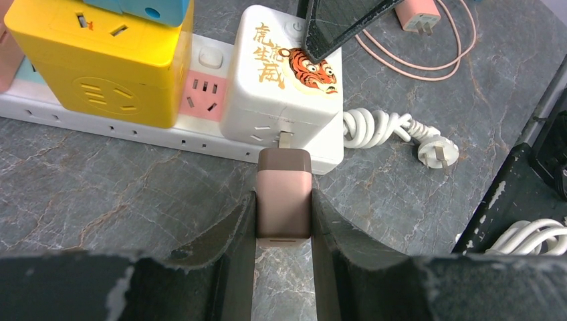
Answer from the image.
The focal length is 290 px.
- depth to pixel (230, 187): 20.1 cm
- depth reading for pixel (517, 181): 30.6 cm
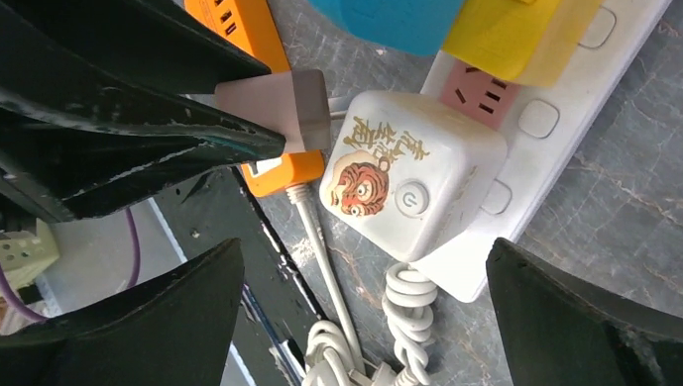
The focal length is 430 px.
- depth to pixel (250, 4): 29.7 cm
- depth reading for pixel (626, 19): 16.1 cm
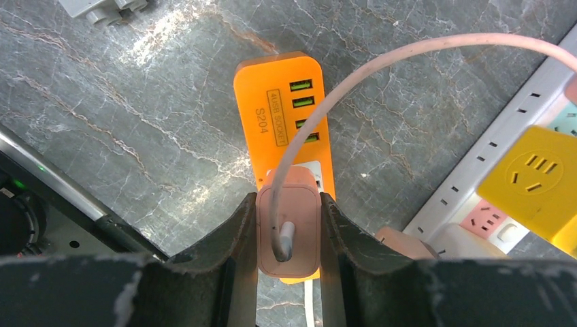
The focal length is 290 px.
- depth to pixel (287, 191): 13.2 cm
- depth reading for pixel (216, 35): 17.3 cm
